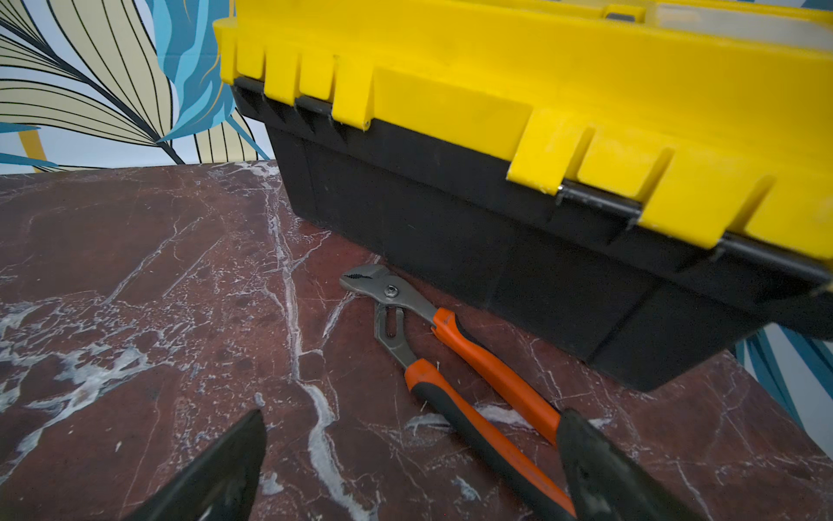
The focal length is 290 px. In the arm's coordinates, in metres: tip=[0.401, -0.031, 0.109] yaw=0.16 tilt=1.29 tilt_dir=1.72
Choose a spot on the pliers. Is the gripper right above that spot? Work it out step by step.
Pliers: at (371, 279)
Spot straight below the gripper: (404, 493)
Gap right in the image ~ -0.030 m
Gap up in the image ~ 0.129 m
Image right, in the arm's axes = (cos(yaw), sin(yaw)) = (cos(0.16), sin(0.16)) = (0.987, 0.159)
Image up, in the arm's axes = (-sin(yaw), cos(yaw)) = (-0.159, 0.987)
Move = gap right * image right + gap up * image up = -0.030 * (0.987, 0.159) + 0.129 * (-0.159, 0.987) = (-0.050, 0.123) m
New position = tip + move = (0.401, -0.031) + (-0.050, 0.123) = (0.351, 0.092) m
Length of the move = sqrt((-0.050)**2 + 0.123**2) = 0.133 m
Lined up (within 0.02 m)? 0.133 >= 0.02, so no
